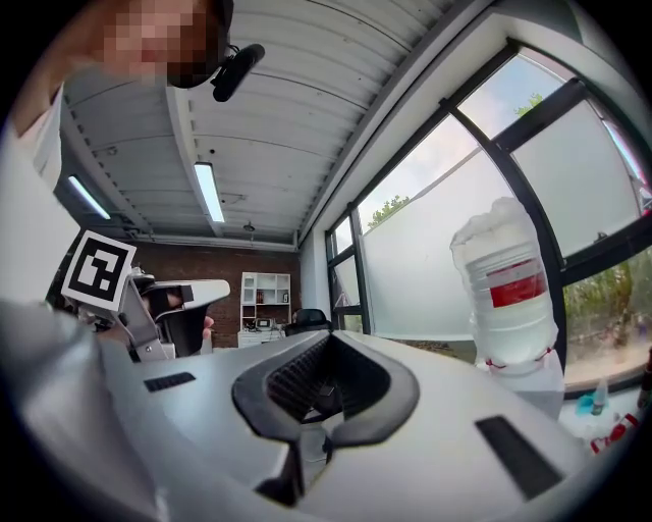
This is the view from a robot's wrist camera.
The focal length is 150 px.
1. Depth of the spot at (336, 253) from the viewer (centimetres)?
~266.9 centimetres.
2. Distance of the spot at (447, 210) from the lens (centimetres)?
~95.8 centimetres.
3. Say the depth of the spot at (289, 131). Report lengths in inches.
~50.9 inches.
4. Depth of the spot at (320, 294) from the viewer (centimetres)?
~248.5 centimetres.
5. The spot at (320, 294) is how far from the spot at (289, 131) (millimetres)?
~2263 millimetres.
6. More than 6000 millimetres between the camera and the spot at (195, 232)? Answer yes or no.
No.
